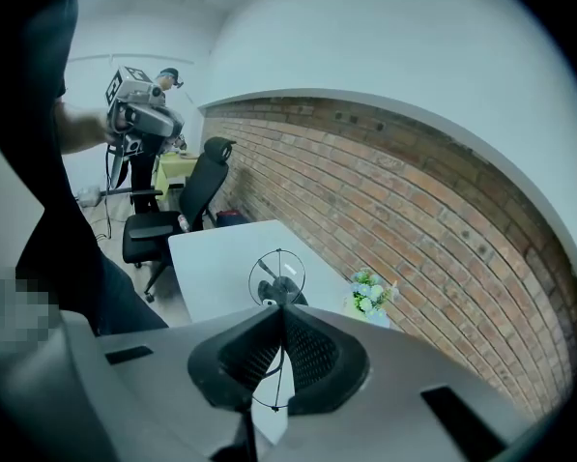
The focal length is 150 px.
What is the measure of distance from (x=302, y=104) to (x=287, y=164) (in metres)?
0.35

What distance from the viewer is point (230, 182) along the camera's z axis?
51.78 inches

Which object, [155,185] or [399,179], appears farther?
[155,185]

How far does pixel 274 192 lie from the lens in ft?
2.98

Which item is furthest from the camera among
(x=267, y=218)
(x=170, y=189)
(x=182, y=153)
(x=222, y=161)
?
(x=170, y=189)

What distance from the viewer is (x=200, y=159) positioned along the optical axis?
98.8 centimetres

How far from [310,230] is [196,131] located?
2498mm

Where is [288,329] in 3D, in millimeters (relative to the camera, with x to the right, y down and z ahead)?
(1, 72, 96)

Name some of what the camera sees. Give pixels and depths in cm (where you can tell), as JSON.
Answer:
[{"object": "black office chair", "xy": [184, 207], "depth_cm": 99.9}, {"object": "case", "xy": [284, 294]}]

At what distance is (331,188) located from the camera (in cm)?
63.9

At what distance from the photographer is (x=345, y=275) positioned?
649 mm

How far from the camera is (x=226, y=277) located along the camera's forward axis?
1.494 ft

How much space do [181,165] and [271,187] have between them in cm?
117.0

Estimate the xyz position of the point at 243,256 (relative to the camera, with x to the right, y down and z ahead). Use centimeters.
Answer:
(-18.0, 10.2, 56.0)

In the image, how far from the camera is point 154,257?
2.537 feet

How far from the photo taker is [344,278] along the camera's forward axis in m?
0.66

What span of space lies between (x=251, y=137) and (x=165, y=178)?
1.01 meters

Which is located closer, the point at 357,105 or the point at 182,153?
the point at 357,105
